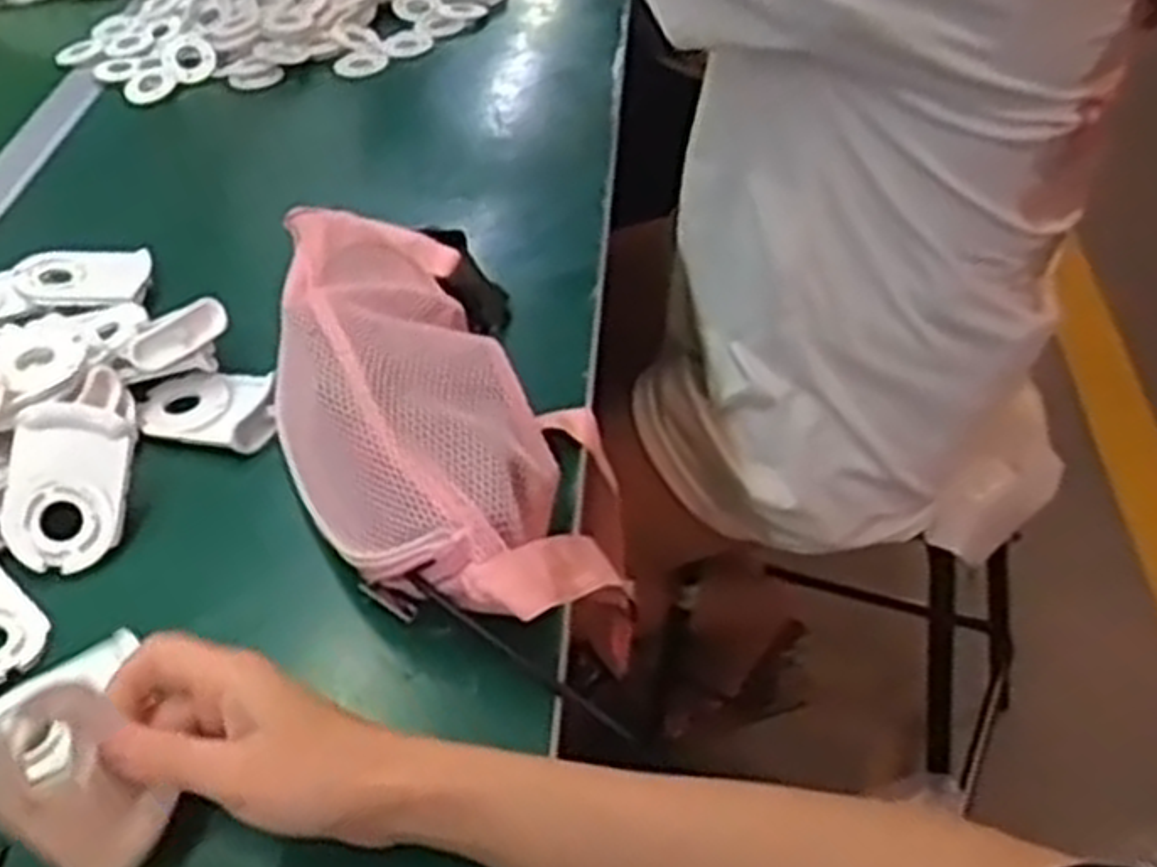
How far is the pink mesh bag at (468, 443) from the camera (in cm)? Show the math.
Opposite edges: (285, 222), (630, 652)
Actual size ≈ 28.6 cm
Size in the image = √((630 − 285)² + (652 − 222)²) = 551 px
Focal length ≈ 1280 px
Distance from the camera = focal length × actual size ÷ size in the image = 1280 × 28.6 ÷ 551 = 66.4 cm
